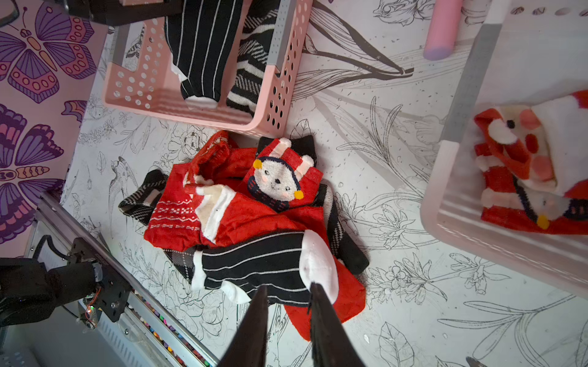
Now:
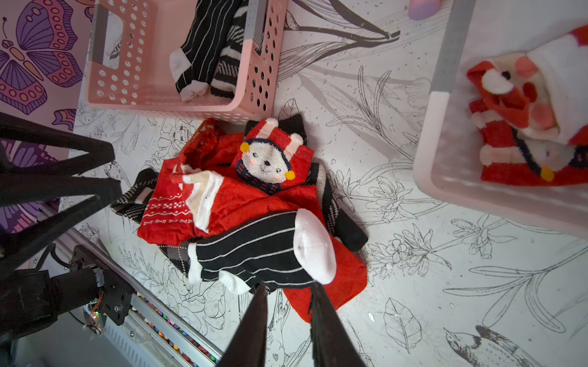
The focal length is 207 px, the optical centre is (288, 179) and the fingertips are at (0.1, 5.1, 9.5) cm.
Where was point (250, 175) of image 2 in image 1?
[260, 191]
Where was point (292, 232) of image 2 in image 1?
[298, 253]
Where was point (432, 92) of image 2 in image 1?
[444, 140]
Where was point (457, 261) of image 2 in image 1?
[453, 293]
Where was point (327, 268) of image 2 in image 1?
[330, 291]
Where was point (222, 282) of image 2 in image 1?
[222, 290]
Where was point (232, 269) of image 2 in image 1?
[236, 280]
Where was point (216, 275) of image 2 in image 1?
[219, 284]
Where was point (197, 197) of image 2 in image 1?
[207, 208]
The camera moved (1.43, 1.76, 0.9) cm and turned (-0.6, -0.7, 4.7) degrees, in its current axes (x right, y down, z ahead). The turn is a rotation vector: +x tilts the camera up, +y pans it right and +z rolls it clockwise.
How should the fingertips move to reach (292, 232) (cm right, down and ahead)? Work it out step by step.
Match in image 1: (298, 253)
Lens distortion: small, but non-square pixels can throw off triangulation
Depth ≈ 19.6 cm
Right of the camera ≈ 0.3 cm
Down from the camera ≈ 4.7 cm
Offset = (right, down, depth) - fingertips = (0.3, 4.7, 19.6) - (0.1, 5.1, 9.5) = (0.2, -0.4, 10.1) cm
Would closing now pinch that exact spot? no
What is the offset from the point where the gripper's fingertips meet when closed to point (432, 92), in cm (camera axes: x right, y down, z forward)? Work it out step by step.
Match in image 1: (444, 140)
Lens distortion: small, but non-square pixels can throw off triangulation
Depth ≈ 13.6 cm
Right of the camera ≈ 9.5 cm
Down from the camera ≈ -5.4 cm
Offset = (right, down, depth) - fingertips = (9.5, -5.4, 13.6) - (0.1, 5.1, 9.5) = (9.4, -10.5, 4.1) cm
Would closing now pinch that exact spot? no
